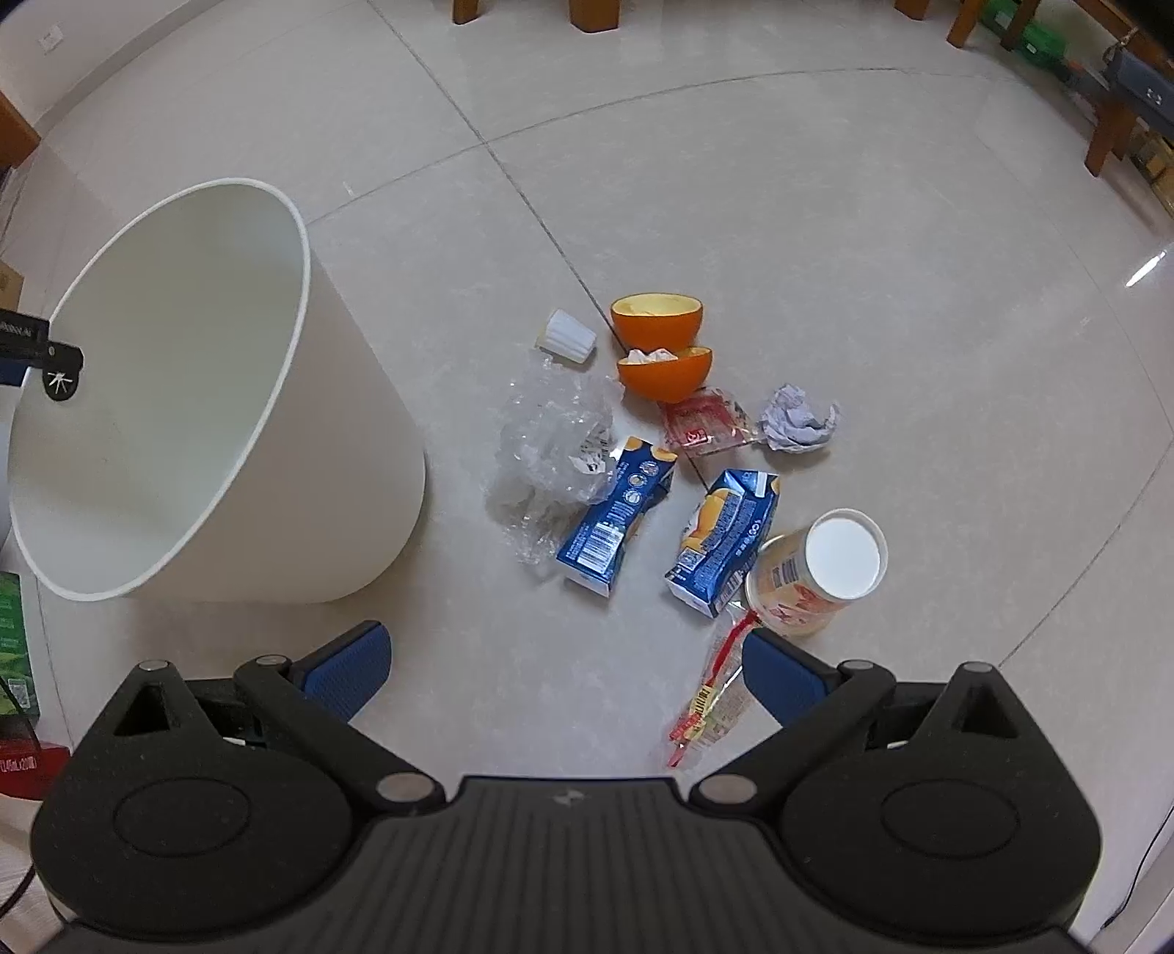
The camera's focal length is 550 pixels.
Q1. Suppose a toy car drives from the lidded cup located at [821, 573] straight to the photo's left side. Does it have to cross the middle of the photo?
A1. Yes

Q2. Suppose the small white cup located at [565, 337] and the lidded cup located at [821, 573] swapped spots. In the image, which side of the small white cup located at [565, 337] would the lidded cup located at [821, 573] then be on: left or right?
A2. Left

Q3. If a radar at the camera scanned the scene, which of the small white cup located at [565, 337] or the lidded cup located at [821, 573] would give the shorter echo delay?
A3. The lidded cup

